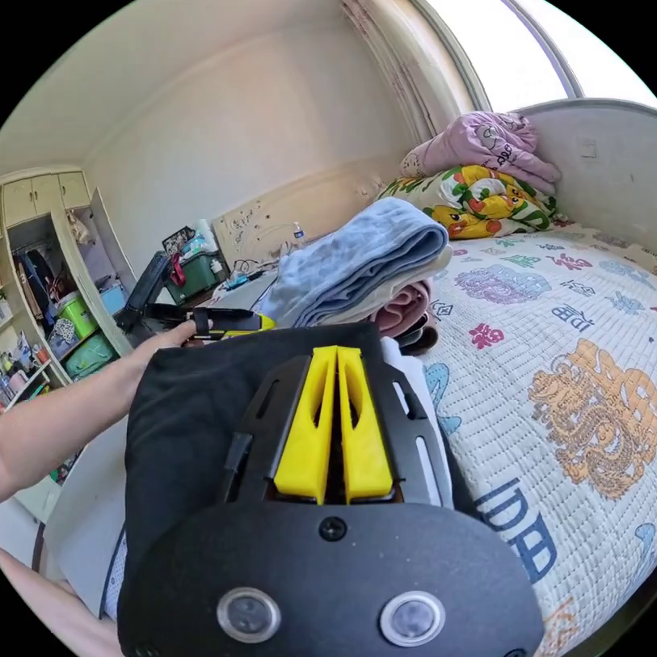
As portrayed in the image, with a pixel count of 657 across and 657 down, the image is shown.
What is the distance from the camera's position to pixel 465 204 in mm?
893

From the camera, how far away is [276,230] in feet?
8.794

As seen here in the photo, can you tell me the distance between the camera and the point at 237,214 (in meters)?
2.623

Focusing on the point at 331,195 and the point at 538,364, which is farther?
the point at 331,195

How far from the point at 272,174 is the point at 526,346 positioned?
10.171ft

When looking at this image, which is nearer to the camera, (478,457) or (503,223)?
(478,457)

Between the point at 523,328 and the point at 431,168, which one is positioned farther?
the point at 431,168

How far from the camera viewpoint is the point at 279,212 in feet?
8.622

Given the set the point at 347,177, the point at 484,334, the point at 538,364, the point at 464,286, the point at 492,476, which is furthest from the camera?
the point at 347,177

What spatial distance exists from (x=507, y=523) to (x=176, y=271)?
315.2 centimetres

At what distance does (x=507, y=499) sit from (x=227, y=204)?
3.354 meters

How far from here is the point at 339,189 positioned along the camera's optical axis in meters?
2.565

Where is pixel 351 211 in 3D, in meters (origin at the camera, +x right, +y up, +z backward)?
(0.273, 1.437, -2.614)

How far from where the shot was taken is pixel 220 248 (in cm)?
272.7

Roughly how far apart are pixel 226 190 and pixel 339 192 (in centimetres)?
141.7

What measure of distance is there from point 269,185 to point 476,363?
3.038 m

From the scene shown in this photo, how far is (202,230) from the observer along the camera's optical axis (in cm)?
259.2

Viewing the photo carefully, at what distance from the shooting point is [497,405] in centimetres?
24.8

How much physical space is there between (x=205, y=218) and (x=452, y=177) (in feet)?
9.373

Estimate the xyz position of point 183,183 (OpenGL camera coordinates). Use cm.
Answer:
(-191.8, 197.1, -236.7)

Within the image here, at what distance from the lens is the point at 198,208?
8.338 feet

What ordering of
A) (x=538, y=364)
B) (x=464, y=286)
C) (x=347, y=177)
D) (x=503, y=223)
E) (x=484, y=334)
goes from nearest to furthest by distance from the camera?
(x=538, y=364) < (x=484, y=334) < (x=464, y=286) < (x=503, y=223) < (x=347, y=177)

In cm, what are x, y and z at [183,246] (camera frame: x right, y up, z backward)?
(-182.6, 106.6, -248.7)
